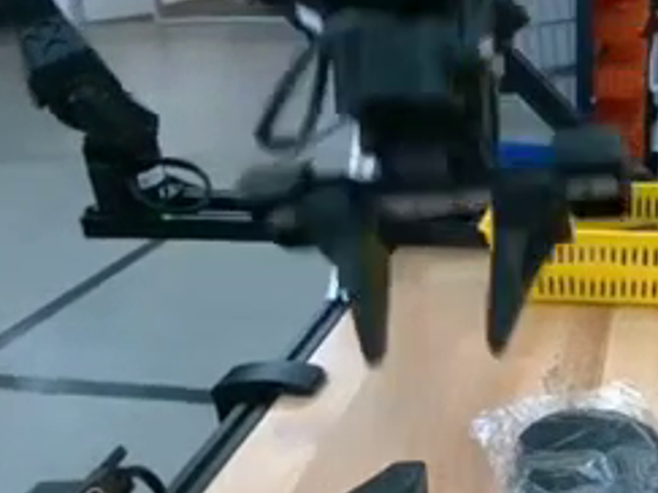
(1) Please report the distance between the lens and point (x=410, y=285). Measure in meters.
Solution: About 0.651 m.
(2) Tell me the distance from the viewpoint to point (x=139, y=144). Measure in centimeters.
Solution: About 80.0 cm.
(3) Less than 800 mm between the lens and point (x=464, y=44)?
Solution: Yep.
